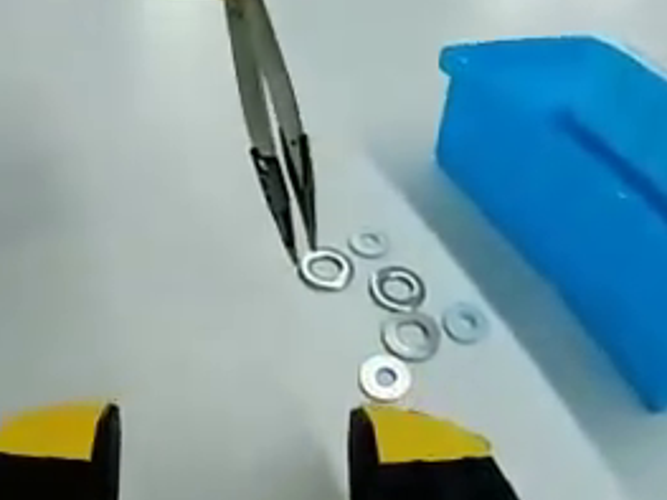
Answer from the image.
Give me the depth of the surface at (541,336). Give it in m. The depth is 0.177 m.
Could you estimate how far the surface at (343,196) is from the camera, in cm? Roughly 21.8 cm from the viewpoint.
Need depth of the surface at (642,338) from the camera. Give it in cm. Depth: 15.6 cm.
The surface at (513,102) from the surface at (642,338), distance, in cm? About 9.6 cm.
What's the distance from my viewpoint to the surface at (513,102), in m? The depth is 0.185 m.
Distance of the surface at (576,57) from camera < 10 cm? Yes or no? No.
